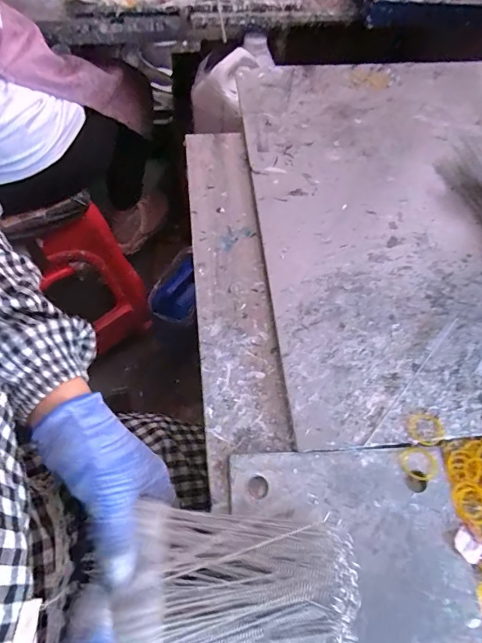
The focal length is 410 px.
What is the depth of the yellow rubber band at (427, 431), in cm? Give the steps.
Opposite edges: (406, 428), (444, 428)
Actual size ≈ 3.5 cm
Apparent size = 444 - 406 = 38 px
Depth = focal length × actual size / apparent size = 410 × 3.5 / 38 = 37.8 cm
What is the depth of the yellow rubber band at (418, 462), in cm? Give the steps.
Opposite edges: (399, 464), (437, 464)
Actual size ≈ 3.4 cm
Apparent size = 437 - 399 = 38 px
Depth = focal length × actual size / apparent size = 410 × 3.4 / 38 = 36.7 cm
